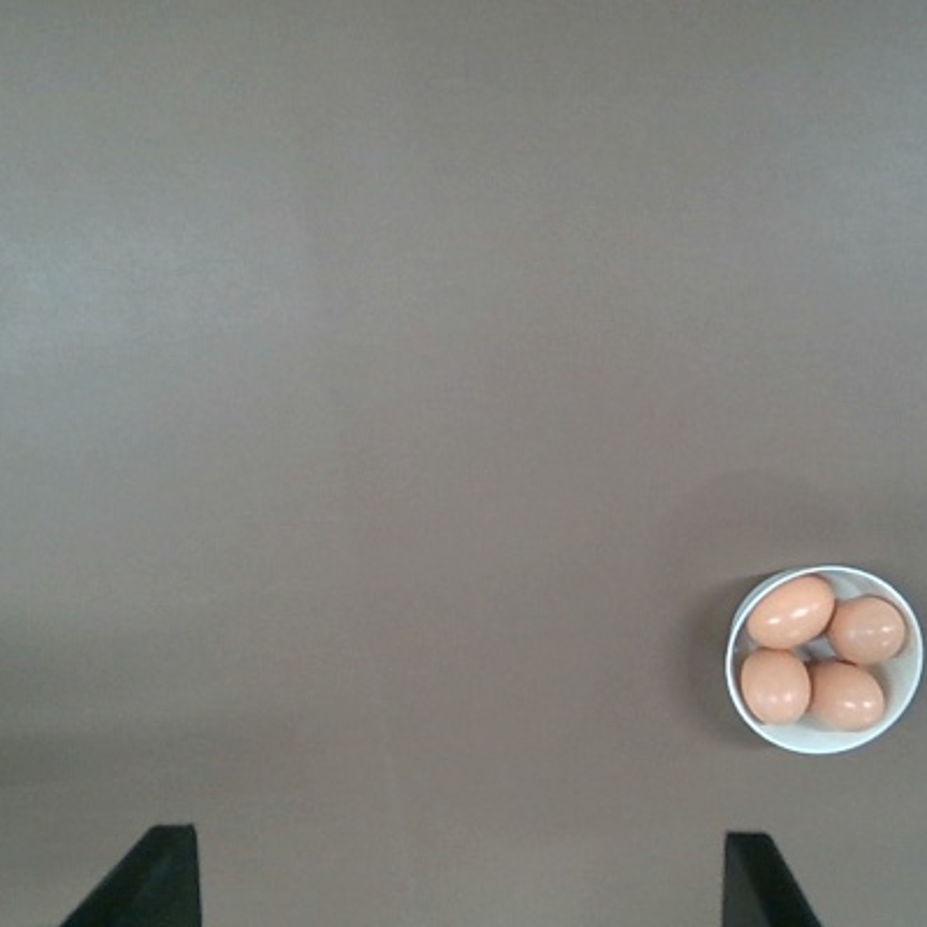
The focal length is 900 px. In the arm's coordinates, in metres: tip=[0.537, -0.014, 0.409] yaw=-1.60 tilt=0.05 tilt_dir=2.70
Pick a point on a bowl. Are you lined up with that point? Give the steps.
Bowl: at (900, 675)
Spot straight below the gripper: (516, 511)
Error right in the image: about 0.231 m
Error up in the image: about -0.094 m
Image right, in the arm's axes = (cos(yaw), sin(yaw)) = (cos(-1.60), sin(-1.60)) = (-0.029, -1.000)
Image up, in the arm's axes = (-sin(yaw), cos(yaw)) = (1.000, -0.029)
Move = error right * image right + error up * image up = 0.231 * (-0.029, -1.000) + (-0.094) * (1.000, -0.029) = (-0.101, -0.228) m
Goal = tip + move = (0.537, -0.014) + (-0.101, -0.228) = (0.436, -0.242) m
Length of the move = sqrt((-0.101)^2 + (-0.228)^2) = 0.249 m
Lined up (within 0.02 m)? 0.249 >= 0.02, so no
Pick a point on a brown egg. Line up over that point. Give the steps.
Brown egg: at (796, 610)
Spot straight below the gripper: (516, 511)
Error right in the image: about 0.168 m
Error up in the image: about -0.055 m
Image right, in the arm's axes = (cos(yaw), sin(yaw)) = (cos(-1.60), sin(-1.60)) = (-0.029, -1.000)
Image up, in the arm's axes = (-sin(yaw), cos(yaw)) = (1.000, -0.029)
Move = error right * image right + error up * image up = 0.168 * (-0.029, -1.000) + (-0.055) * (1.000, -0.029) = (-0.060, -0.166) m
Goal = tip + move = (0.537, -0.014) + (-0.060, -0.166) = (0.477, -0.180) m
Length of the move = sqrt((-0.060)^2 + (-0.166)^2) = 0.177 m
Lined up to begin with (within 0.02 m)? 0.177 >= 0.02, so no
